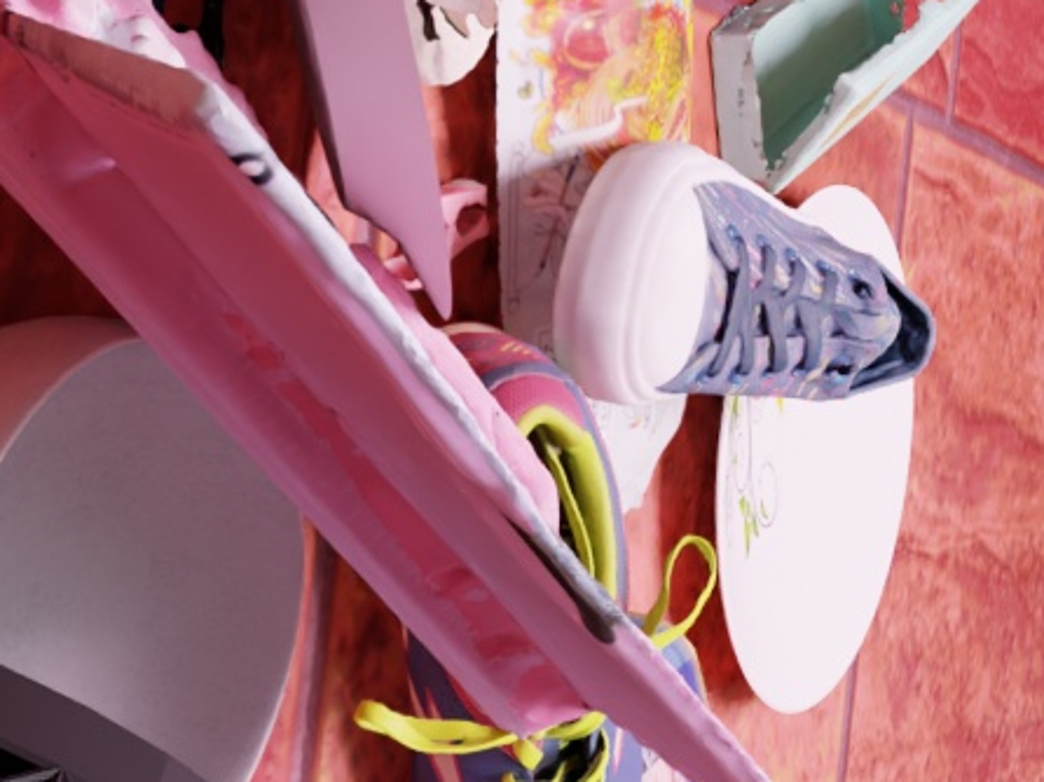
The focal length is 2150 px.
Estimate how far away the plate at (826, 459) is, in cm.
94.4
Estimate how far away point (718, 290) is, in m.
0.698
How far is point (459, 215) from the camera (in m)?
0.665
